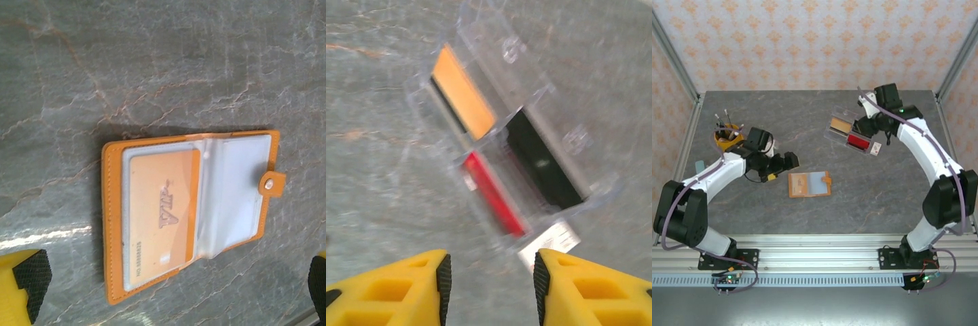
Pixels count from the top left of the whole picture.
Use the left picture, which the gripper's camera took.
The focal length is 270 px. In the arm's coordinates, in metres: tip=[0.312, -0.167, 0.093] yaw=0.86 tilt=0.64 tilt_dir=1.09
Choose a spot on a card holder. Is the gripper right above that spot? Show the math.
Card holder: pixel (230, 193)
Going straight down, the gripper lands at: (106, 196)
Gap right in the picture: about 0.098 m
Gap up in the picture: about -0.026 m
Picture right, in the arm's axes = (cos(yaw), sin(yaw)) = (cos(0.86), sin(0.86)) = (0.652, 0.758)
Picture up, in the arm's axes = (-sin(yaw), cos(yaw)) = (-0.758, 0.652)
Move = gap right * picture right + gap up * picture up = 0.098 * (0.652, 0.758) + (-0.026) * (-0.758, 0.652) = (0.084, 0.057) m
New position = tip + move = (0.312, -0.167) + (0.084, 0.057) = (0.396, -0.110) m
Length of the move = sqrt(0.084^2 + 0.057^2) = 0.102 m
Lined up (within 0.02 m)? 0.102 >= 0.02, so no
